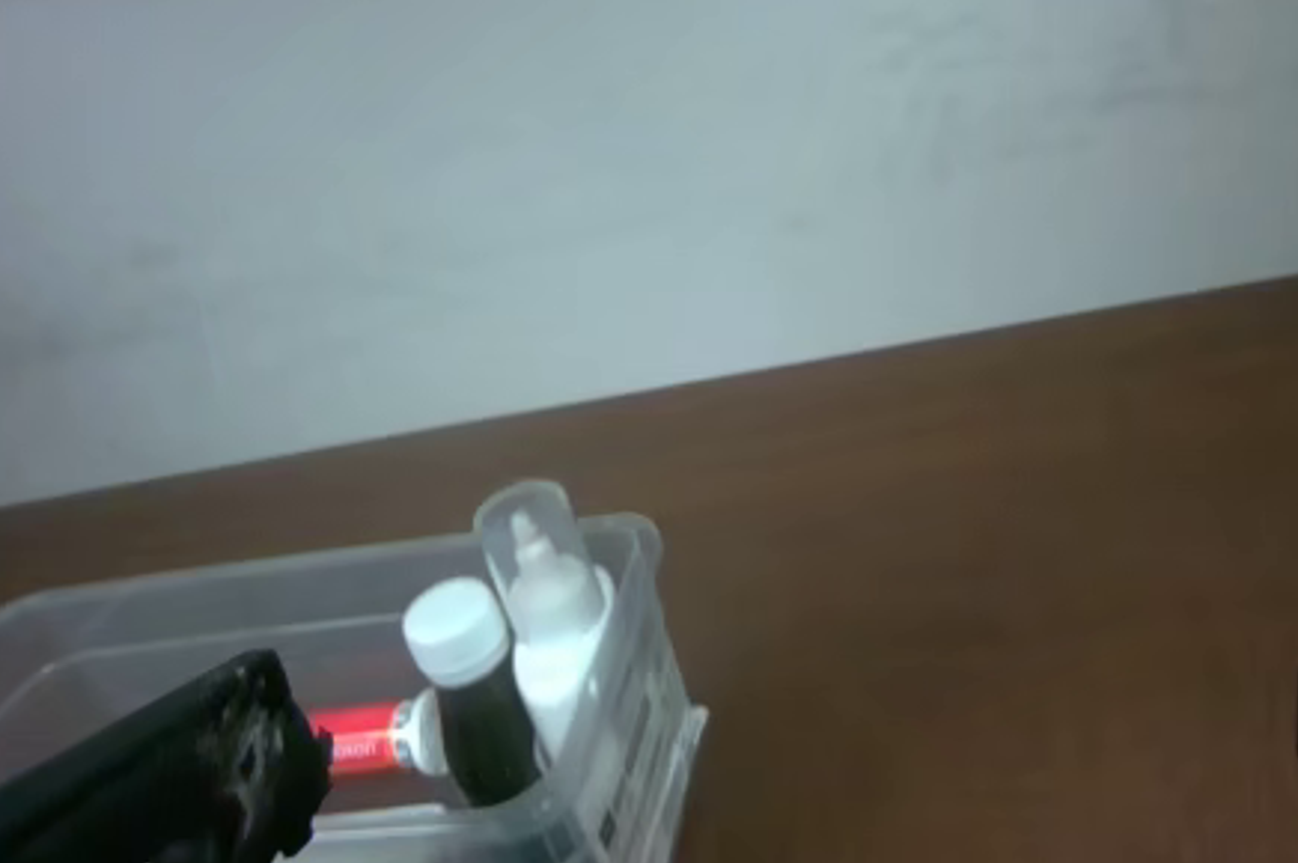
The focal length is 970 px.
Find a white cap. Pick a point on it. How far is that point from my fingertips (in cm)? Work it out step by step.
Where the fingertips would meet: at (757, 702), depth ≈ 9.5 cm
White cap: at (454, 617), depth ≈ 30.1 cm
Forward = object depth − fingertip depth = 30.1 − 9.5 = 20.6 cm
Right of the fingertips ≈ -9.5 cm
Down from the fingertips ≈ 5.0 cm
Straight-line distance = √(forward² + right² + down²) = √(20.6² + (-9.5)² + 5.0²) = 23.2 cm
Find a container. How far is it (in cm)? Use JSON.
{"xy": [84, 650], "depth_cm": 43.1}
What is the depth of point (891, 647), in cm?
39.9
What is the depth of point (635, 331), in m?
0.656
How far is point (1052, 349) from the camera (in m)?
0.578
